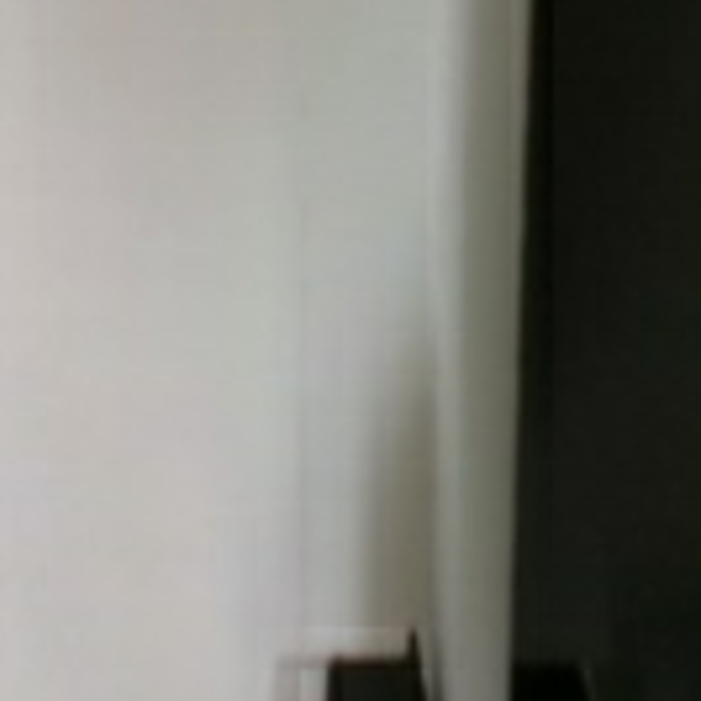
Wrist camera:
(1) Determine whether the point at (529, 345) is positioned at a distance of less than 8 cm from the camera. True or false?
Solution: False
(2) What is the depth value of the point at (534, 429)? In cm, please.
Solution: 18.5 cm
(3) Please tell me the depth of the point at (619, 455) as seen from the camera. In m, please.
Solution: 0.188 m
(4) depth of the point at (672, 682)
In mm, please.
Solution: 196 mm
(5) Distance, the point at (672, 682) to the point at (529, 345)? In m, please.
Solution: 0.060 m
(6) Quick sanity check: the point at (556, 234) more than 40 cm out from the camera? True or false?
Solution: False
